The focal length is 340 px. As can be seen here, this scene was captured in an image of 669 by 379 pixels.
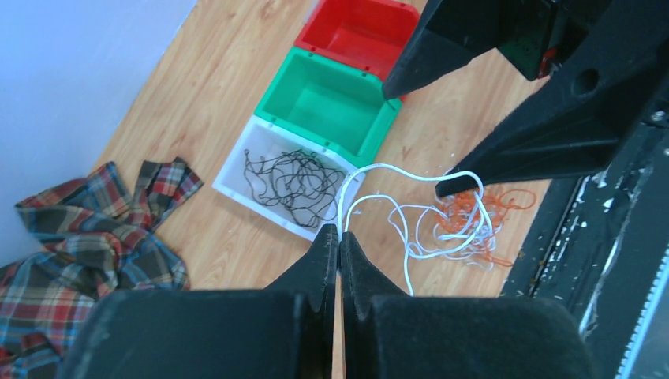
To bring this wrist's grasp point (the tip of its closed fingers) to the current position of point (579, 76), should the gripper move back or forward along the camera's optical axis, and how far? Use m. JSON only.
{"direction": "back", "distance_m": 0.028}

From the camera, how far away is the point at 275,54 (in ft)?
1.978

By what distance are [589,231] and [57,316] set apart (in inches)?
29.79

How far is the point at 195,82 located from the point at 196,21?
0.132m

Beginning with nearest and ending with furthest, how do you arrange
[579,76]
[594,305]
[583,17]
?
1. [579,76]
2. [583,17]
3. [594,305]

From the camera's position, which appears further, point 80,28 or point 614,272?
point 80,28

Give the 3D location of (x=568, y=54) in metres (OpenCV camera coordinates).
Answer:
(0.121, -0.073, 0.179)

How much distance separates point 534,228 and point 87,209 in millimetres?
707

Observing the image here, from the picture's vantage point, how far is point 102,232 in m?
0.527

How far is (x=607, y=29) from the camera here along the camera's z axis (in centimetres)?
11.2

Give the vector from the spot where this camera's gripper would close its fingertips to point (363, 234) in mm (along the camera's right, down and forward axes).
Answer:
(35, 44, 360)

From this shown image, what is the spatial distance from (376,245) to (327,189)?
11.4 cm

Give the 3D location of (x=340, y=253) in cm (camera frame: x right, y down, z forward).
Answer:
(0.0, 2.0, 11.4)

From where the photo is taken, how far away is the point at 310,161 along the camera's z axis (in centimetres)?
52.9

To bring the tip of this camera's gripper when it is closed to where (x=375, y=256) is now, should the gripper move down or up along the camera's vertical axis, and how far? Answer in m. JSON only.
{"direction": "down", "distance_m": 0.074}

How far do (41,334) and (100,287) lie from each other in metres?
0.092

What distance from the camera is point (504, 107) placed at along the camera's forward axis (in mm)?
512

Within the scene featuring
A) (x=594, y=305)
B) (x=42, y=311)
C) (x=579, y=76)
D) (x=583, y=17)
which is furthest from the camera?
(x=42, y=311)

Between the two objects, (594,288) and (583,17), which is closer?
(583,17)

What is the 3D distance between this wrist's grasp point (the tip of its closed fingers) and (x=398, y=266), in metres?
0.361

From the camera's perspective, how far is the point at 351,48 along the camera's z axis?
0.577 m

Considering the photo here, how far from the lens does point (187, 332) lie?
0.032m

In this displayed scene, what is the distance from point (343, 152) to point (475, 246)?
0.225m

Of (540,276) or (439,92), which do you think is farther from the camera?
(439,92)

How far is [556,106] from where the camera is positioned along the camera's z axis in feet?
0.423

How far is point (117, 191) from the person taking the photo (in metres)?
0.583

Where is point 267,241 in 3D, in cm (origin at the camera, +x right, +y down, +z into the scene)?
(-11.3, 7.5, 53.2)
